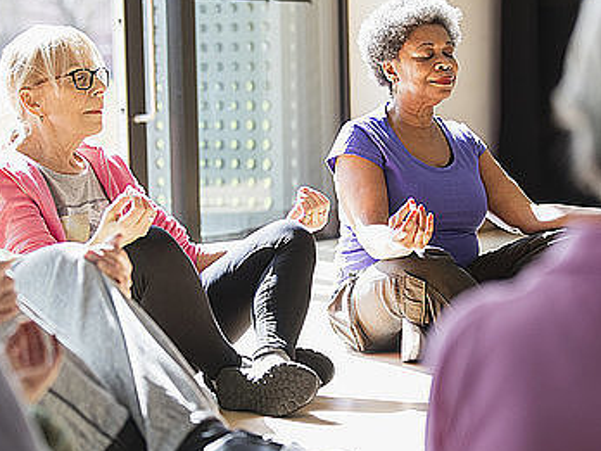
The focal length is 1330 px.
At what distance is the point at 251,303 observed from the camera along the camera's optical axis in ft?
11.3

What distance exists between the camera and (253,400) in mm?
3195

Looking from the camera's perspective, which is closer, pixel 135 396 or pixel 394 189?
pixel 135 396

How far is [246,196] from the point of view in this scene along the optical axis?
6863 millimetres

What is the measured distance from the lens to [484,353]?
36.9 inches

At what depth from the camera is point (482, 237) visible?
725 cm

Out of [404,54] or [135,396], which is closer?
[135,396]

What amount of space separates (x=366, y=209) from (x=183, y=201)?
7.70 feet

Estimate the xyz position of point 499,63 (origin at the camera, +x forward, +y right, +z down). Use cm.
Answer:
(805, 120, -98)

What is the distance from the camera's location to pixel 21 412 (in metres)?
1.05

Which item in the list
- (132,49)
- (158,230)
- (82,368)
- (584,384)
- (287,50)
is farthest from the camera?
(287,50)

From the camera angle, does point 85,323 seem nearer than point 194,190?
Yes

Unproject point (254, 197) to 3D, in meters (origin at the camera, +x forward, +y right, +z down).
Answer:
(6.93, -0.24, -0.14)

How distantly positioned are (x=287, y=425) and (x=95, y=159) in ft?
2.59

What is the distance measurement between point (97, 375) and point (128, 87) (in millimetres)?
3257

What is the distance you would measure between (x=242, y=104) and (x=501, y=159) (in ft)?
6.38

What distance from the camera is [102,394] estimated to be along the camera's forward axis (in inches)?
88.5

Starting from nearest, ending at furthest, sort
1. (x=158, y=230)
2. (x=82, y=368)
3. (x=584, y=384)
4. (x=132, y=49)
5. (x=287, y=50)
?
(x=584, y=384), (x=82, y=368), (x=158, y=230), (x=132, y=49), (x=287, y=50)

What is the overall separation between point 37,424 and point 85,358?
0.94 metres

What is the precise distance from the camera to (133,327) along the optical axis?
7.68 feet

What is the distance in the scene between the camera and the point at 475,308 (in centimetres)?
95

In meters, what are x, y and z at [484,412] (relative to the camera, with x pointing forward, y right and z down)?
(0.94, 0.13, 0.13)

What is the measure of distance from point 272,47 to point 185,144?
119 cm
